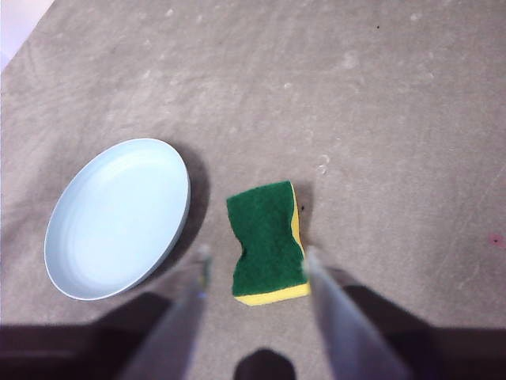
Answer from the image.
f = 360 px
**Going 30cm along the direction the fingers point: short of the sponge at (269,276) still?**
No.

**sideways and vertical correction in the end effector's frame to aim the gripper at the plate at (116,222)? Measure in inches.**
Left: 6.7in and down: 4.7in.

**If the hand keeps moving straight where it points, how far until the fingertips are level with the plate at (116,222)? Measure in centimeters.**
Approx. 26.9cm.

